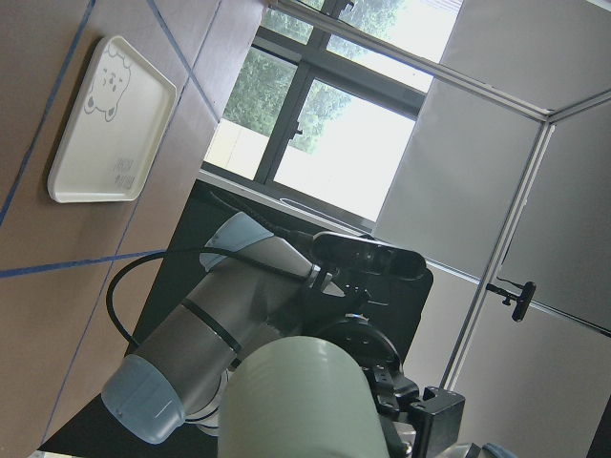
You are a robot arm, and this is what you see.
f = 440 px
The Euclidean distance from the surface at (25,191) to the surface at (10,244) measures 7 centimetres.
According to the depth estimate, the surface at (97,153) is 63 centimetres from the camera.
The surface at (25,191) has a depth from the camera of 51 centimetres.
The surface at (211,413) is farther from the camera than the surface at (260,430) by 26 centimetres.
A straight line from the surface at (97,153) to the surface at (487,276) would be 109 centimetres long.
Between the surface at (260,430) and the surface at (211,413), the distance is 29 centimetres.
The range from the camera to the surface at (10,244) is 52 centimetres.
